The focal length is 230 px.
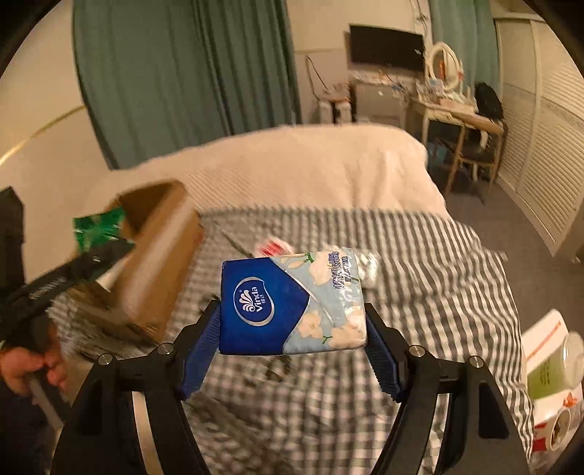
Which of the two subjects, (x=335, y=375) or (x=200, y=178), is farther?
(x=200, y=178)

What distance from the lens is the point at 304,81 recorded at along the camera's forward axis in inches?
69.11

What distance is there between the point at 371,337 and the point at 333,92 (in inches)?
83.18

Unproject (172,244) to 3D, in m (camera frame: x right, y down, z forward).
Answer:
(-0.202, -0.001, 0.345)

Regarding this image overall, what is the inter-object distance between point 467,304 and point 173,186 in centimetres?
50.3

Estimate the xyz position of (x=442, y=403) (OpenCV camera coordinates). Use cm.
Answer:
(18.1, 19.1, 17.3)

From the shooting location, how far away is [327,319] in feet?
0.305

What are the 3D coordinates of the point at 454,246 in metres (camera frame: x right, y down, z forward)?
(0.300, 0.003, 0.336)

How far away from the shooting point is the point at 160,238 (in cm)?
31.4

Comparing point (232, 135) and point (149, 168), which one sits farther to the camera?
point (232, 135)

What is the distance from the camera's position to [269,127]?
218.8 centimetres

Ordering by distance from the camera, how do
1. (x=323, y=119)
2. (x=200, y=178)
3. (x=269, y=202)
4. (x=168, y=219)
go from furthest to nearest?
(x=323, y=119)
(x=200, y=178)
(x=269, y=202)
(x=168, y=219)

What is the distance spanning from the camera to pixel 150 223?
0.952 feet

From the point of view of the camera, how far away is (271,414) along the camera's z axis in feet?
0.672

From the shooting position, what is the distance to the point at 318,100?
173.3cm

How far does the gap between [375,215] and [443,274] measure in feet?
0.575

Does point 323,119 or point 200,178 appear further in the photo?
point 323,119

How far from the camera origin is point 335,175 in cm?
51.2

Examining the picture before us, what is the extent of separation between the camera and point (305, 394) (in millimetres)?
219

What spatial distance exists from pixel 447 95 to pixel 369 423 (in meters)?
2.386

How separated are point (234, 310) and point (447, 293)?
0.297m

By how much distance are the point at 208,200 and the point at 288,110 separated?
1977mm

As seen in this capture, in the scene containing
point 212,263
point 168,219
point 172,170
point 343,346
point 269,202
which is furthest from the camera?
point 172,170
